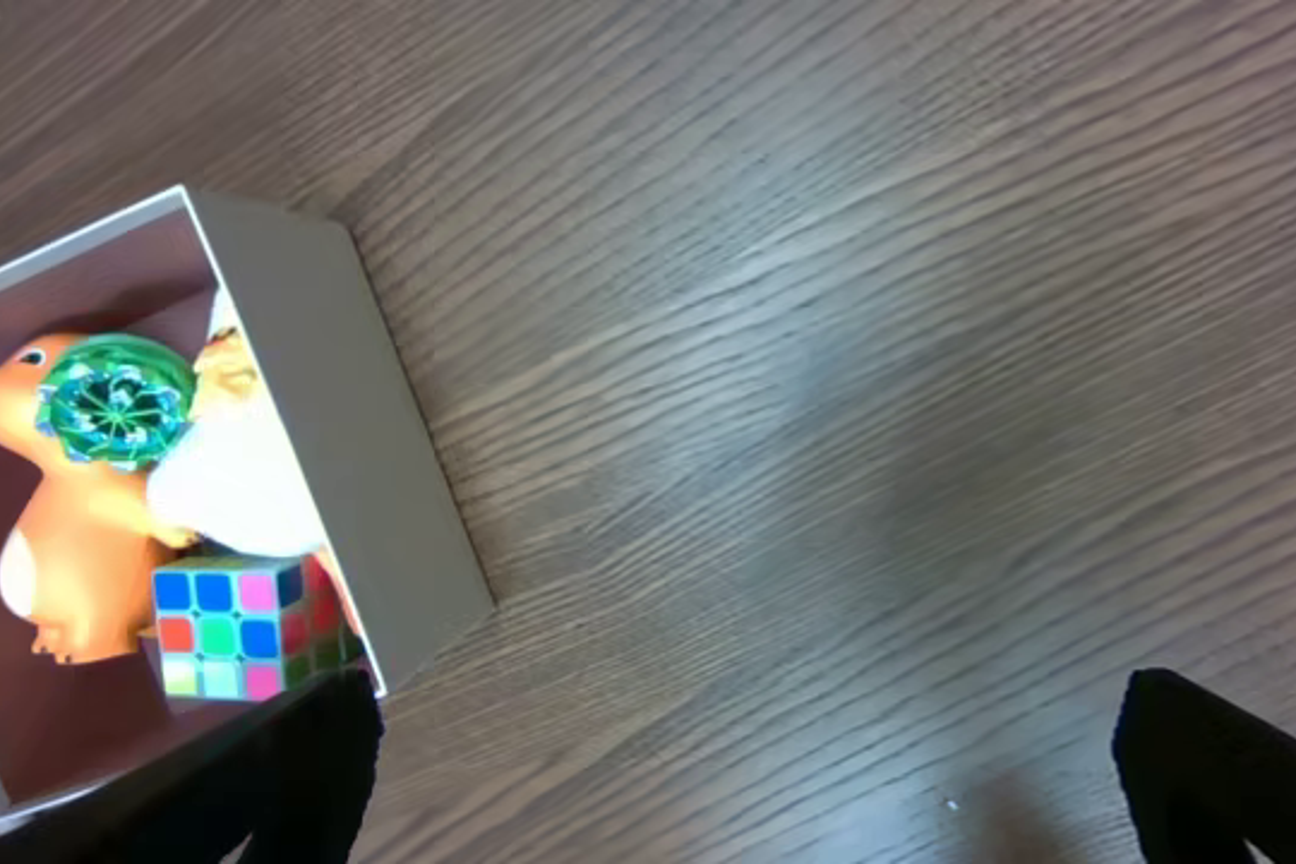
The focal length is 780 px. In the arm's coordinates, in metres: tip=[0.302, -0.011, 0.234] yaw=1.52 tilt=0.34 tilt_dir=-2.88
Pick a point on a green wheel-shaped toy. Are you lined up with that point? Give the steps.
Green wheel-shaped toy: pixel (121, 385)
Going straight down, the gripper lands at: (798, 449)
Error right in the image ≈ -0.266 m
Error up in the image ≈ 0.028 m
Image right, in the arm's axes = (cos(yaw), sin(yaw)) = (cos(1.52), sin(1.52)) = (0.051, 0.999)
Image up, in the arm's axes = (-sin(yaw), cos(yaw)) = (-0.999, 0.051)
Move = error right × image right + error up × image up = -0.266 × (0.051, 0.999) + 0.028 × (-0.999, 0.051) = (-0.042, -0.264) m
New position = tip + move = (0.302, -0.011) + (-0.042, -0.264) = (0.260, -0.275) m
Length of the move = √((-0.042)² + (-0.264)²) = 0.267 m
Lined up (within 0.02 m)? 0.267 ≥ 0.02, so no
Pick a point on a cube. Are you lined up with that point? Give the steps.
Cube: pixel (253, 632)
Going straight down, the gripper lands at: (798, 449)
Error right in the image ≈ -0.221 m
Error up in the image ≈ -0.074 m
Image right, in the arm's axes = (cos(yaw), sin(yaw)) = (cos(1.52), sin(1.52)) = (0.051, 0.999)
Image up, in the arm's axes = (-sin(yaw), cos(yaw)) = (-0.999, 0.051)
Move = error right × image right + error up × image up = -0.221 × (0.051, 0.999) + (-0.074) × (-0.999, 0.051) = (0.063, -0.225) m
New position = tip + move = (0.302, -0.011) + (0.063, -0.225) = (0.365, -0.236) m
Length of the move = √(0.063² + (-0.225)²) = 0.234 m
Lined up (within 0.02 m)? 0.234 ≥ 0.02, so no
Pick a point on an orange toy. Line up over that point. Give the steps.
Orange toy: pixel (87, 543)
Going straight down, the gripper lands at: (798, 449)
Error right in the image ≈ -0.289 m
Error up in the image ≈ -0.039 m
Image right, in the arm's axes = (cos(yaw), sin(yaw)) = (cos(1.52), sin(1.52)) = (0.051, 0.999)
Image up, in the arm's axes = (-sin(yaw), cos(yaw)) = (-0.999, 0.051)
Move = error right × image right + error up × image up = -0.289 × (0.051, 0.999) + (-0.039) × (-0.999, 0.051) = (0.024, -0.291) m
New position = tip + move = (0.302, -0.011) + (0.024, -0.291) = (0.326, -0.302) m
Length of the move = √(0.024² + (-0.291)²) = 0.292 m
Lined up already (within 0.02 m)? 0.292 ≥ 0.02, so no
